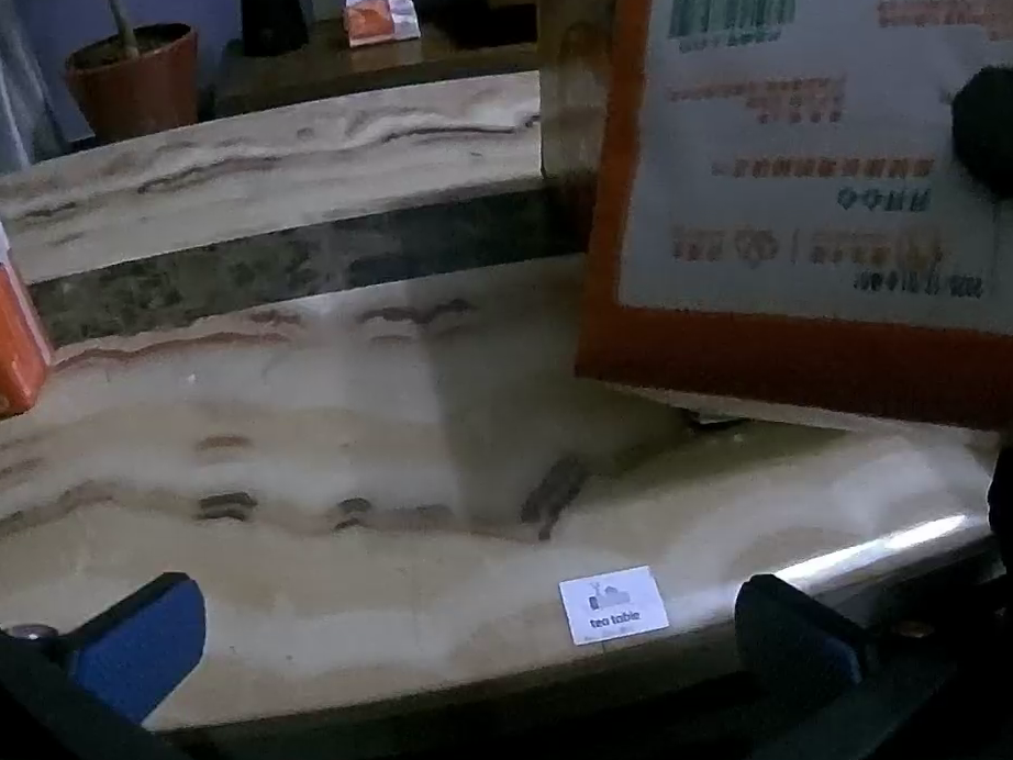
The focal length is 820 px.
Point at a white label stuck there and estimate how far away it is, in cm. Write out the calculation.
Position in the image: (612, 603)
Edges: (566, 616), (662, 596)
Apparent size = √((662 - 566)² + (616 - 596)²) = 98 px
Actual size ≈ 4.3 cm
Depth = focal length · actual size / apparent size = 820 · 4.3 / 98 = 36.0 cm
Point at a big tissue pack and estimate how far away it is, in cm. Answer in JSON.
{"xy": [926, 183], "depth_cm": 10.3}
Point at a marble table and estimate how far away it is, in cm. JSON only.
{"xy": [315, 567], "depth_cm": 37.0}
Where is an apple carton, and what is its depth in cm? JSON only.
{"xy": [570, 75], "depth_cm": 50.4}
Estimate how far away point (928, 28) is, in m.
0.102
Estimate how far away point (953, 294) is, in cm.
10.1
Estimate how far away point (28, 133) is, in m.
1.276
